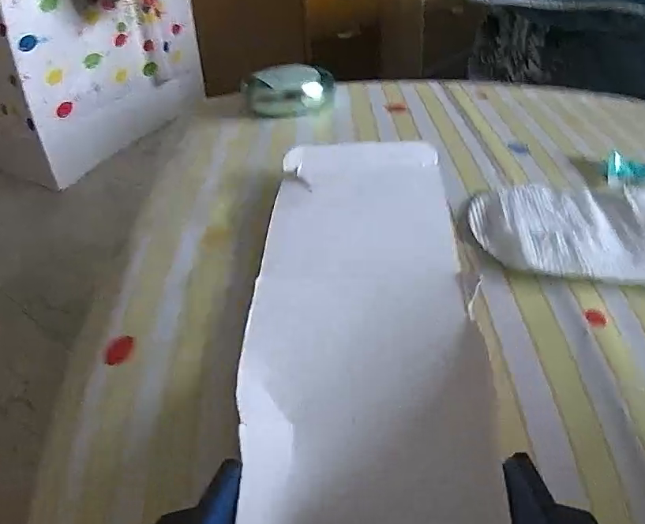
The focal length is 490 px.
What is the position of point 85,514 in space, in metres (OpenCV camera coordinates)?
(-0.079, 0.076, 0.127)

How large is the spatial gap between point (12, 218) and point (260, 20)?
0.891 meters

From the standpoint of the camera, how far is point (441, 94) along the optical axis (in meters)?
0.369

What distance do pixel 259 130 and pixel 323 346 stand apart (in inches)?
8.34

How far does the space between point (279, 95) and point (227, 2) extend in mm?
1216

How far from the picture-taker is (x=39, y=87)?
107.1cm

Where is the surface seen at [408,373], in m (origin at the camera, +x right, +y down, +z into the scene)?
(0.026, 0.034, 0.145)

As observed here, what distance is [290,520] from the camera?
0.375 feet

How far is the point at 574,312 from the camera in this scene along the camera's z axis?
175mm

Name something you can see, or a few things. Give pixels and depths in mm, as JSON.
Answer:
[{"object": "white card", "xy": [361, 323], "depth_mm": 165}]

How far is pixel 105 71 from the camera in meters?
1.212

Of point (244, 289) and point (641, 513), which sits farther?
point (244, 289)

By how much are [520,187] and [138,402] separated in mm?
207

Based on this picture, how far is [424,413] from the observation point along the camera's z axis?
5.26 inches

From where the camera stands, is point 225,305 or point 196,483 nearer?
point 196,483

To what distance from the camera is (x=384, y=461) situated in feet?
0.407

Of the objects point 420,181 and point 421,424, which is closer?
point 421,424

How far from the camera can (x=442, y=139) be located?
0.988 ft
